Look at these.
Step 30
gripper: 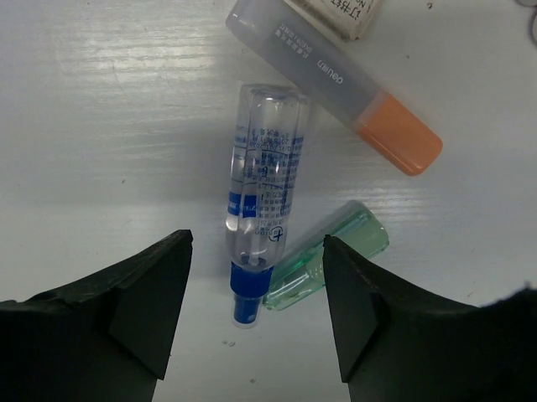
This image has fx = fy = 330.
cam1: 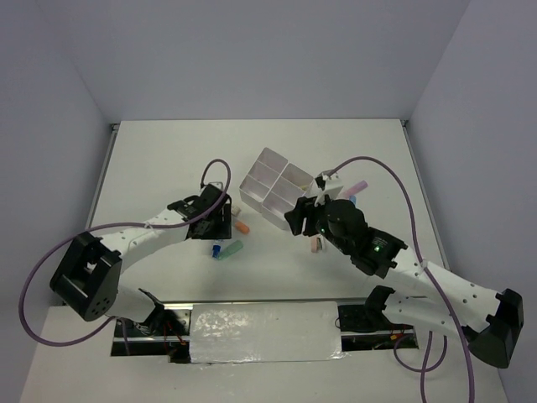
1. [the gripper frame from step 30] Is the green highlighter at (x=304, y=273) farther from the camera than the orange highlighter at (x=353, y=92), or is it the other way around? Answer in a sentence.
Of the green highlighter at (x=304, y=273) and the orange highlighter at (x=353, y=92), the one farther from the camera is the green highlighter.
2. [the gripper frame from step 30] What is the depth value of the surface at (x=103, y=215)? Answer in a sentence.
The depth of the surface at (x=103, y=215) is 0.178m.
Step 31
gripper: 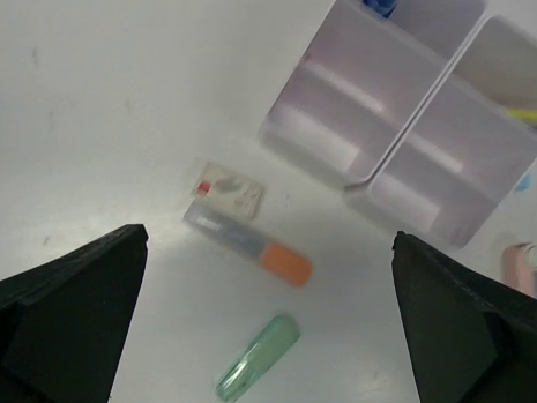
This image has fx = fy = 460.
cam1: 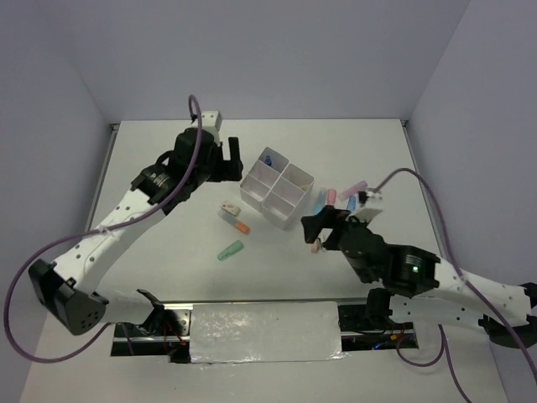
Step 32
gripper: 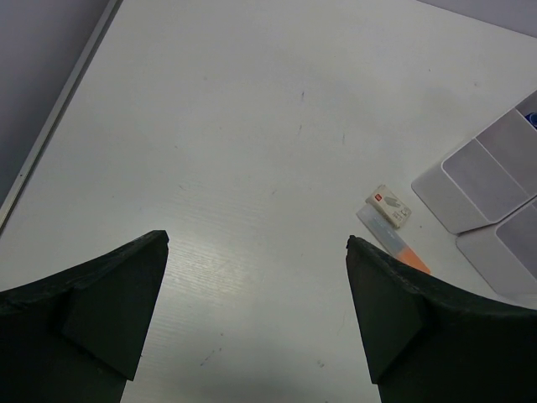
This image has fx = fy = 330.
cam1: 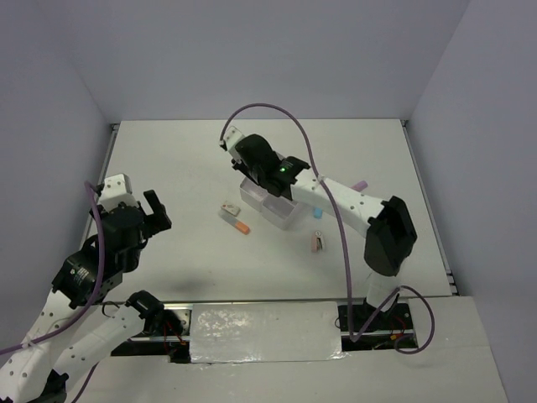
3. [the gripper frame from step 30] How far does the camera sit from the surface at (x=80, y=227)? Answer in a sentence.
The surface at (x=80, y=227) appears at a camera distance of 0.180m.
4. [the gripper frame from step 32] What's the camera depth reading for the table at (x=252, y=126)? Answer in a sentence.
The table at (x=252, y=126) sits 0.454m from the camera.
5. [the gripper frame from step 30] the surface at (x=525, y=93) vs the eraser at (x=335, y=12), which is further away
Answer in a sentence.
Between the surface at (x=525, y=93) and the eraser at (x=335, y=12), the more distant from the lens is the surface at (x=525, y=93).
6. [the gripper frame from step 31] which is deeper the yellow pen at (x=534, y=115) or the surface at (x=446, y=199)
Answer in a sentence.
Of the yellow pen at (x=534, y=115) and the surface at (x=446, y=199), the more distant from the viewpoint is the surface at (x=446, y=199).
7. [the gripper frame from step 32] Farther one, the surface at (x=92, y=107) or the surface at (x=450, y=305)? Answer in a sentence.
Between the surface at (x=92, y=107) and the surface at (x=450, y=305), the one lying at greater depth is the surface at (x=92, y=107).
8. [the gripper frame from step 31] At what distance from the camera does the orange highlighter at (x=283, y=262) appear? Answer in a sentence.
The camera is separated from the orange highlighter at (x=283, y=262) by 0.388m.
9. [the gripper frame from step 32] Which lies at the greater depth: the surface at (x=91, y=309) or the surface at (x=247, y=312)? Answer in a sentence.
Between the surface at (x=91, y=309) and the surface at (x=247, y=312), the one lying at greater depth is the surface at (x=247, y=312).
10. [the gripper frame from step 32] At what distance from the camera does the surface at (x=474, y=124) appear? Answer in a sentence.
The z-distance from the camera to the surface at (x=474, y=124) is 0.508m.
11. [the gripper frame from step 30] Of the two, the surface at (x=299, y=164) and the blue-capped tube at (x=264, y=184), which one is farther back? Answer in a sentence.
In terms of distance to the camera, between the surface at (x=299, y=164) and the blue-capped tube at (x=264, y=184) the larger belongs to the surface at (x=299, y=164).
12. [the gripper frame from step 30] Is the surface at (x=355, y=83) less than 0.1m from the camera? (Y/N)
N.
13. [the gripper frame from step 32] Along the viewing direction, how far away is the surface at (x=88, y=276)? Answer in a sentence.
In camera coordinates, the surface at (x=88, y=276) has a depth of 0.091m.
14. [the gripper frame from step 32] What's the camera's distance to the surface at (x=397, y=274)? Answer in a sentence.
The surface at (x=397, y=274) is at a depth of 0.094m.
